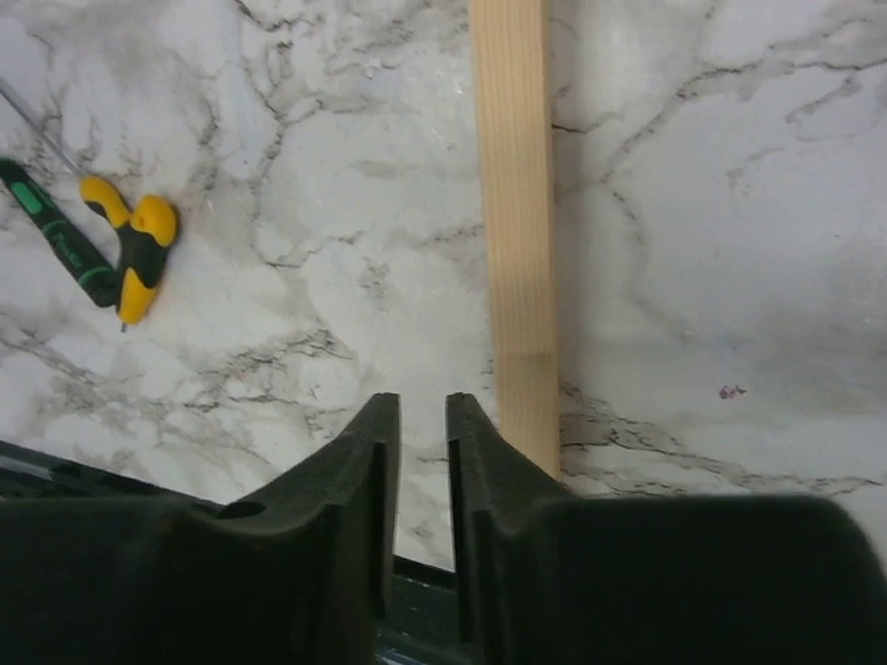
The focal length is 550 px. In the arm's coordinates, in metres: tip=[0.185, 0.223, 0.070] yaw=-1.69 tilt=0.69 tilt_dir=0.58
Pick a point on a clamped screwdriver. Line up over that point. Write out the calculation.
Clamped screwdriver: at (146, 229)
Spot straight below the gripper: (504, 338)
Offset right in the picture ≈ -0.163 m
Offset up in the picture ≈ 0.032 m
Picture right, in the arm's axes = (cos(yaw), sin(yaw)) = (cos(-1.69), sin(-1.69)) = (-0.119, -0.993)
Picture up, in the arm's axes = (-sin(yaw), cos(yaw)) = (0.993, -0.119)
Move = offset right * picture right + offset up * picture up = -0.163 * (-0.119, -0.993) + 0.032 * (0.993, -0.119) = (0.051, 0.158) m
Target = tip + move = (0.185, 0.223) + (0.051, 0.158) = (0.236, 0.381) m
Distance to move = sqrt(0.051^2 + 0.158^2) = 0.166 m
Lined up to begin with (within 0.02 m)? 0.166 >= 0.02, so no
